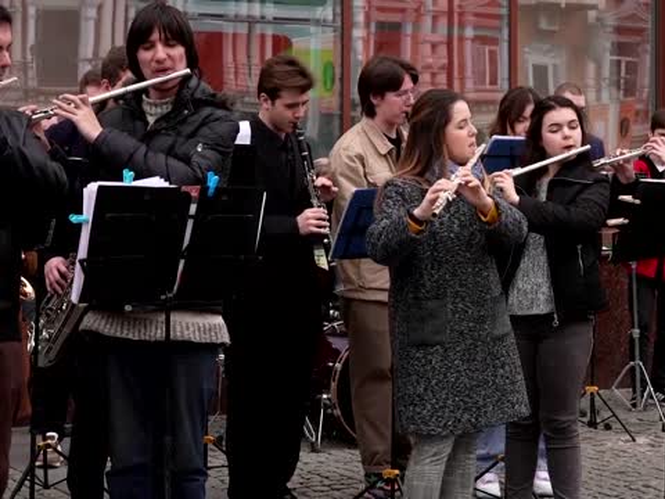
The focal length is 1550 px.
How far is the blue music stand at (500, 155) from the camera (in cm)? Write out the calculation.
Edges: (481, 156), (524, 156)
True span ≈ 20.2 cm
Span in pixels = 524 − 481 = 43 px
Distance = focal length × true span ÷ span in pixels = 1550 × 20.2 ÷ 43 = 728.1 cm
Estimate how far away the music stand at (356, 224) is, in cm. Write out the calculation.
Edges: (358, 188), (349, 259)
True span ≈ 29.7 cm
Span in pixels = √((358 − 349)² + (259 − 188)²) = 72 px
Distance = focal length × true span ÷ span in pixels = 1550 × 29.7 ÷ 72 = 639.4 cm
